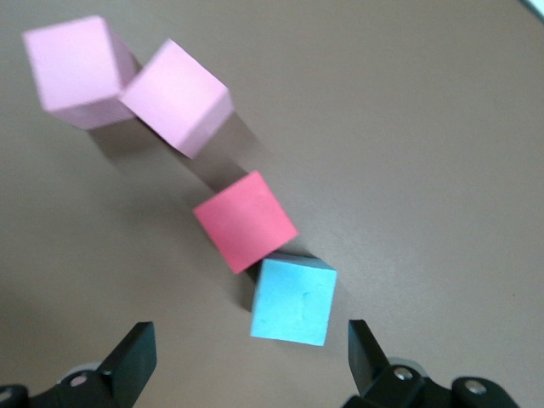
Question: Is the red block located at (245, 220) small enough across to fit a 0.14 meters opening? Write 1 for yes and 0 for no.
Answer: 1

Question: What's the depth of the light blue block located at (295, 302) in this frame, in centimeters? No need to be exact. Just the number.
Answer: 26

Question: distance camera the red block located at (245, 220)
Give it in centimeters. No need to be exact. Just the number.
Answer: 26

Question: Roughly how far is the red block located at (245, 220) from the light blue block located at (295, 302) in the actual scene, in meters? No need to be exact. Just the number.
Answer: 0.07

